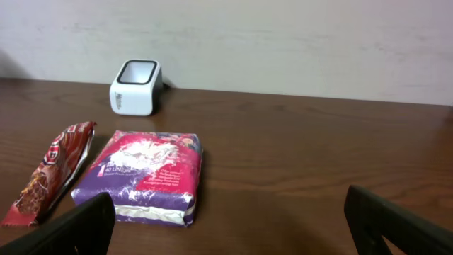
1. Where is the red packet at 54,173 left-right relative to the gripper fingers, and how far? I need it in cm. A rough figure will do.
Around 21 centimeters to the left.
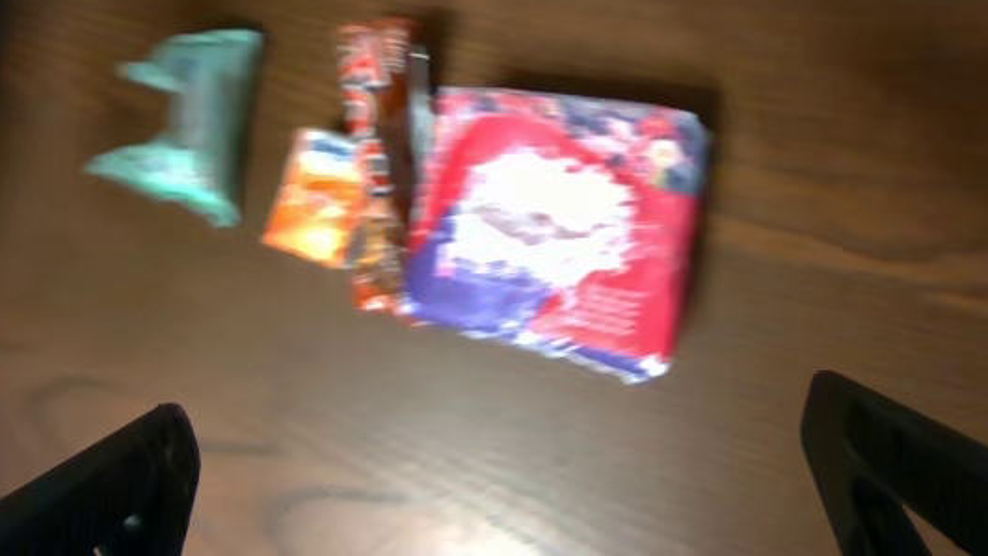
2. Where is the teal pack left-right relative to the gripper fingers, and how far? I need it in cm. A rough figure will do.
Around 18 centimeters to the left.
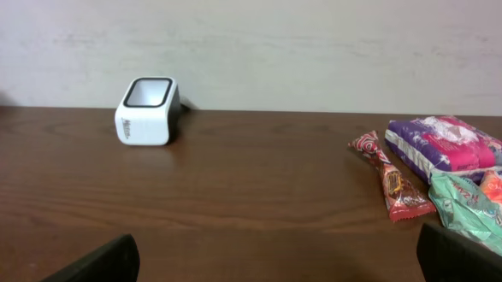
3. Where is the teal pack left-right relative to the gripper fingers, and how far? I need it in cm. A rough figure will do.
Around 21 centimeters to the right.
